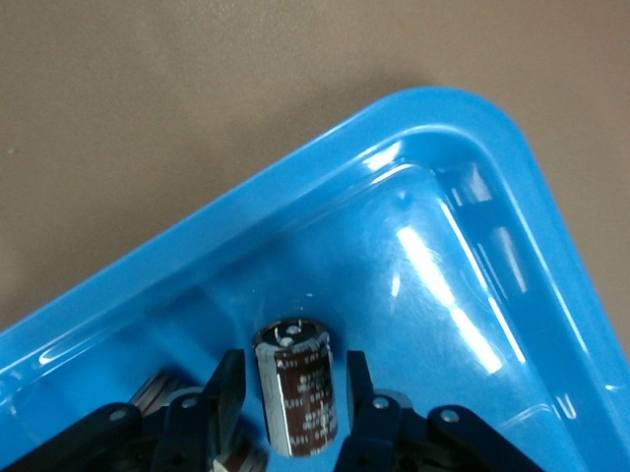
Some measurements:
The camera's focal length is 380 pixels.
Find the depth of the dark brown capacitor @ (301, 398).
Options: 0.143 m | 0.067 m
0.143 m
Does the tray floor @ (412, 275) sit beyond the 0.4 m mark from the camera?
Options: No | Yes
No
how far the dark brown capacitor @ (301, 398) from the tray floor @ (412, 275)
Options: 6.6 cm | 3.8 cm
6.6 cm
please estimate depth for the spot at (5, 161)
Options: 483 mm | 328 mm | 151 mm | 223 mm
151 mm
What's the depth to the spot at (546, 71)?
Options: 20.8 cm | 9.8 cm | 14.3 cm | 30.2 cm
14.3 cm
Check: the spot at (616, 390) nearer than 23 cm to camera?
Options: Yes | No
Yes
